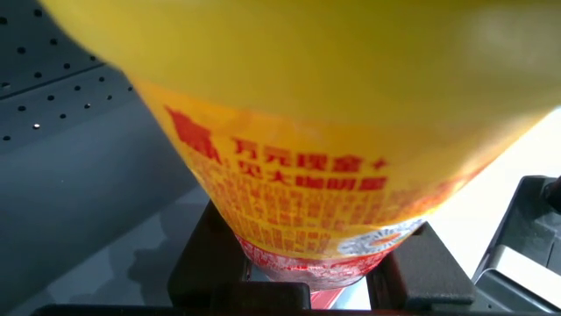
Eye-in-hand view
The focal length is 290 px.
depth to the point at column 97, row 295 - 0.216 metres.
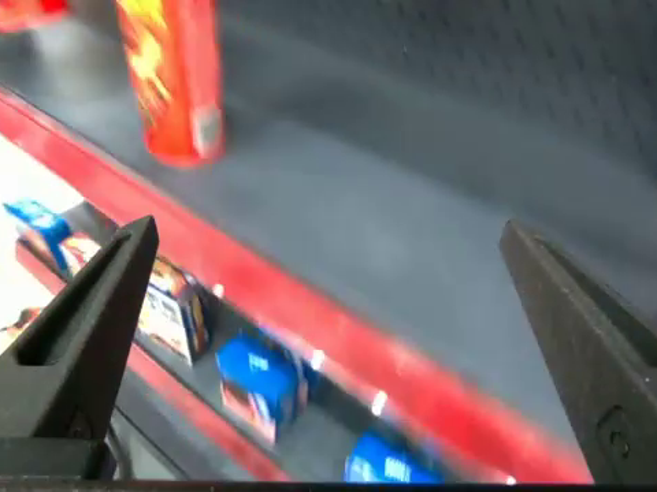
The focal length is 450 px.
depth to the point at column 289, row 183 - 0.341 metres.
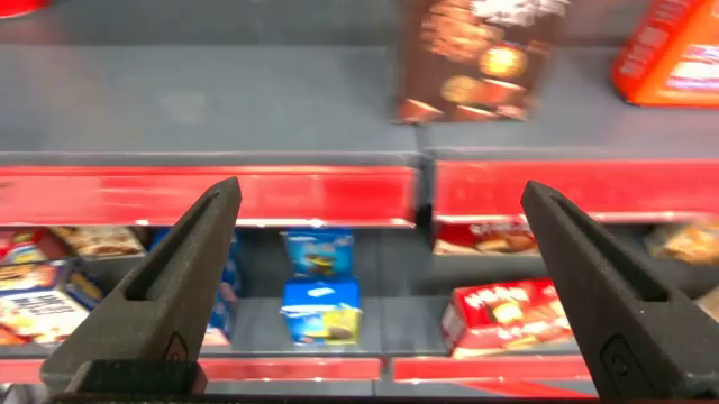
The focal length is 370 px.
depth to the point at column 675, row 364 - 0.063 metres.
